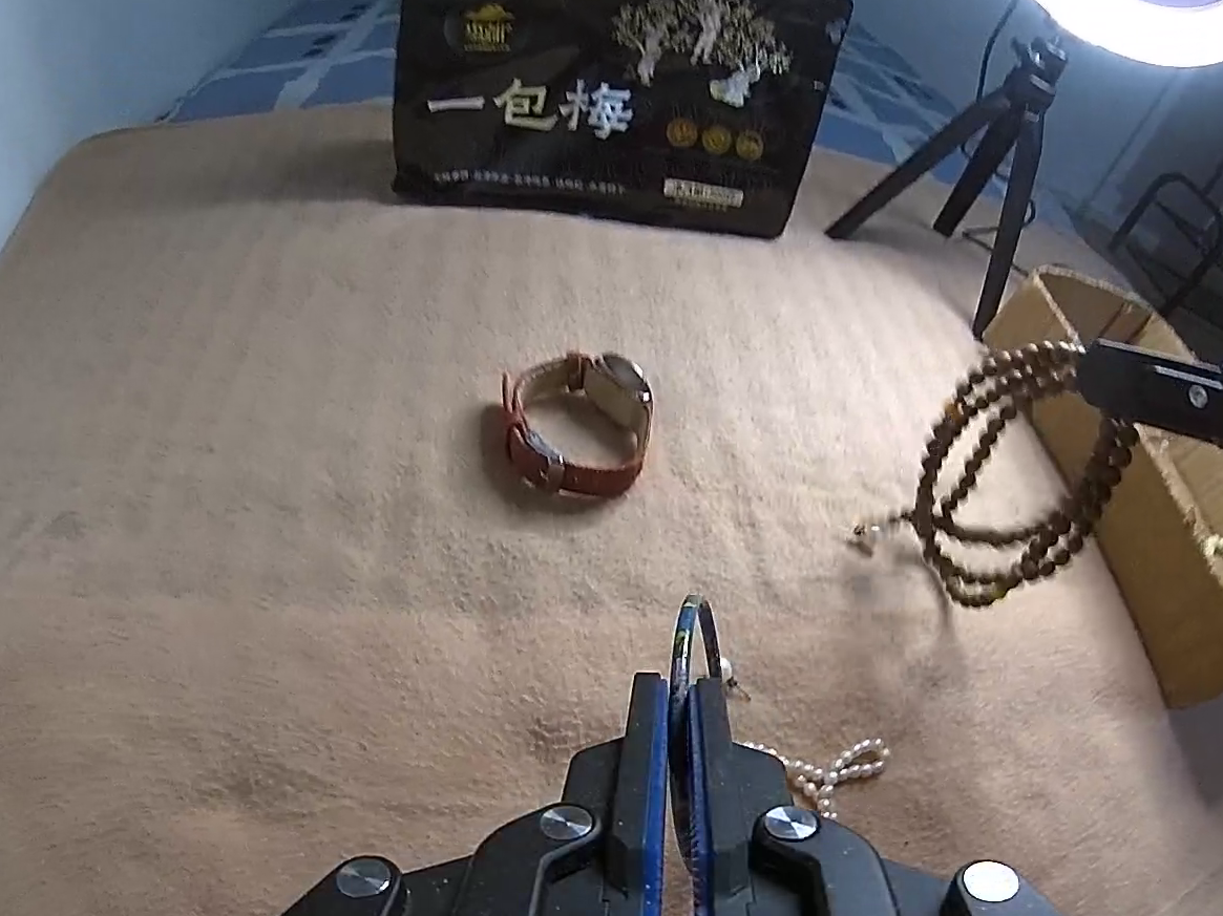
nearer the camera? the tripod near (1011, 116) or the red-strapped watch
The red-strapped watch
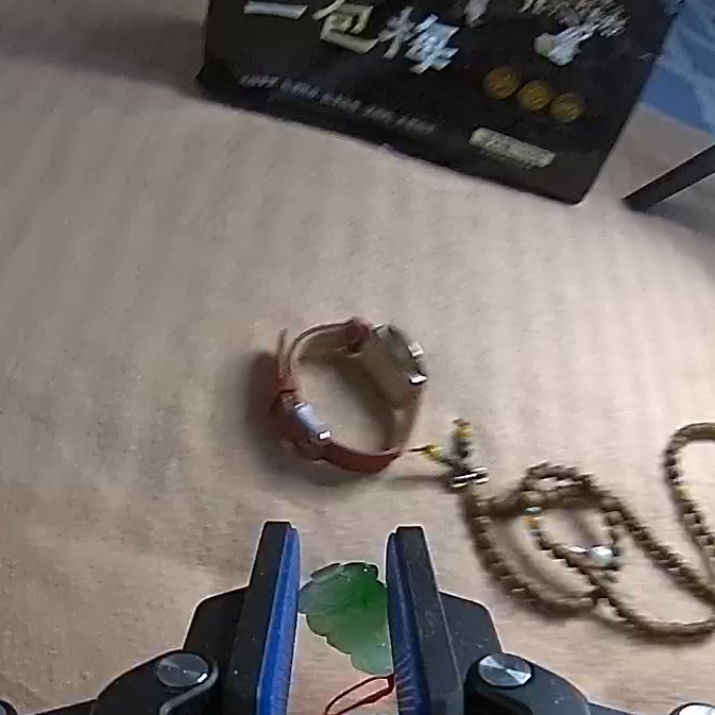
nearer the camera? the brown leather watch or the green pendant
The green pendant
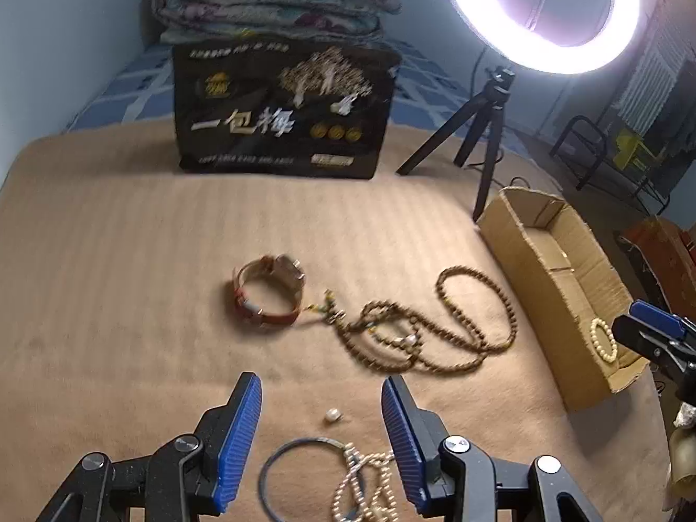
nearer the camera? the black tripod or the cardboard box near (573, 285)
The black tripod
